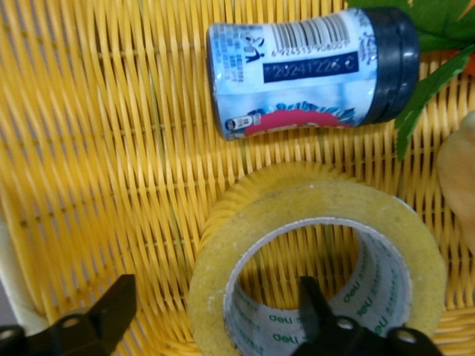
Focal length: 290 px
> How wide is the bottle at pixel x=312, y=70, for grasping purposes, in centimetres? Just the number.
4
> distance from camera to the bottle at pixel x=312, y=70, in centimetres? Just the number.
10
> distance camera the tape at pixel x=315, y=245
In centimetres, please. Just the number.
17
